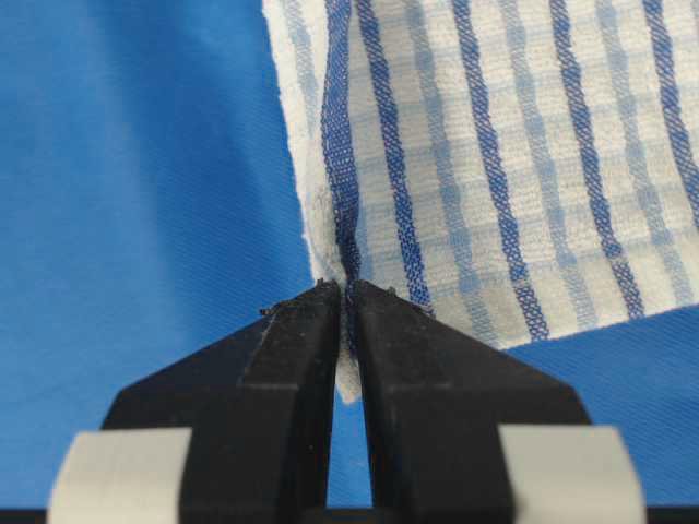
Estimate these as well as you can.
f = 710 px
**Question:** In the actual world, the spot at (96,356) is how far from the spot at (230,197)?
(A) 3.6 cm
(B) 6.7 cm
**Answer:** (B) 6.7 cm

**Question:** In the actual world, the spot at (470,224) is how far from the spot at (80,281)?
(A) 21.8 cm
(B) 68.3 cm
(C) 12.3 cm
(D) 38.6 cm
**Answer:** (C) 12.3 cm

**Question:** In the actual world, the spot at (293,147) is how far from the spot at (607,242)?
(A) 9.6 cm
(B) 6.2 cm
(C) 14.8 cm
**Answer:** (A) 9.6 cm

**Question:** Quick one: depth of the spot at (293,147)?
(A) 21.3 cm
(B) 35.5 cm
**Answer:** (A) 21.3 cm

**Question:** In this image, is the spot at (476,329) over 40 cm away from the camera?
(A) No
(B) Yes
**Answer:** (A) No

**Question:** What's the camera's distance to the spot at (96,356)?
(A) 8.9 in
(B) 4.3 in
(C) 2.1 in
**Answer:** (A) 8.9 in

